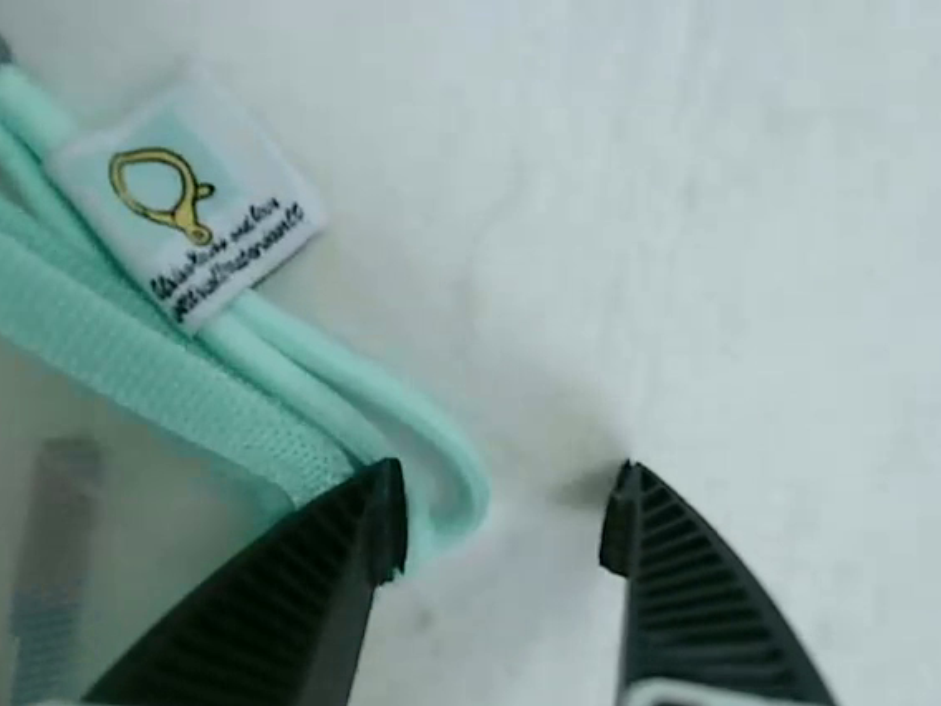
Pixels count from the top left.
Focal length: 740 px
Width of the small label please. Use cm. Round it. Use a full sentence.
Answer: The small label is roughly 3 centimeters across.
